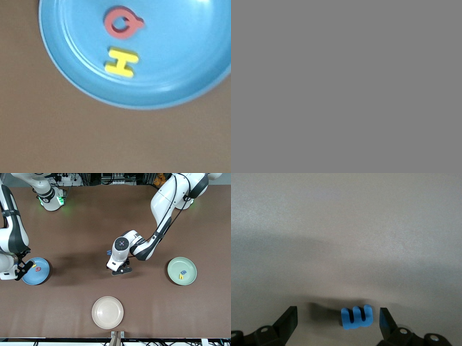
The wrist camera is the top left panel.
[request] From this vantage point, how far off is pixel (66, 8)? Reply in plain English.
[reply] From the viewpoint of this photo, pixel (66, 8) is 0.326 m away.
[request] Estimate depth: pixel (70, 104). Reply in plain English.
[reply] Pixel (70, 104) has a depth from the camera of 0.409 m.
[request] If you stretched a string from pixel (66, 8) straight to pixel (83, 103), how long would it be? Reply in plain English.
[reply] Pixel (83, 103) lies at a distance from pixel (66, 8) of about 0.128 m.
